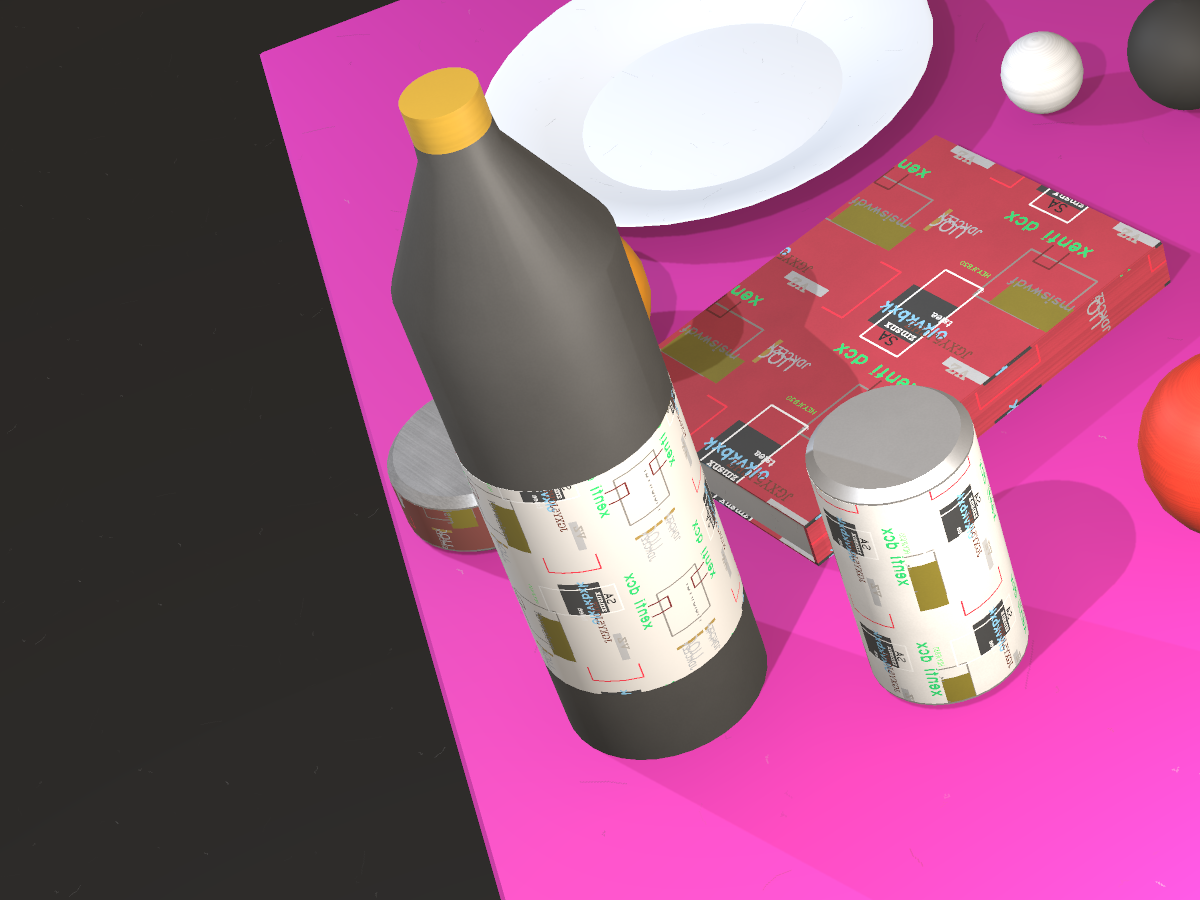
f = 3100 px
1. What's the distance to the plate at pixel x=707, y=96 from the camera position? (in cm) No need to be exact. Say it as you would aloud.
one hundred sixty centimetres
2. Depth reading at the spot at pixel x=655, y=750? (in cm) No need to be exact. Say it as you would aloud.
one hundred twenty-six centimetres
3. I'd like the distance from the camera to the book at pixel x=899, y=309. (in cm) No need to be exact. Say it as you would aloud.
one hundred forty centimetres
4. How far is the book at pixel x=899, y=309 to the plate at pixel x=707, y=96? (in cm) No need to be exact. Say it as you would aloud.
twenty-five centimetres
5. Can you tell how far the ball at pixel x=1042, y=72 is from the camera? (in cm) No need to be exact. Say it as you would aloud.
one hundred forty-eight centimetres
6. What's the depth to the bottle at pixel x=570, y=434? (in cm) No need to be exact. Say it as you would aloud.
one hundred fifteen centimetres
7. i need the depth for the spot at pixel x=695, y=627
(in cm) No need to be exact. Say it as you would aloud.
one hundred twenty-three centimetres
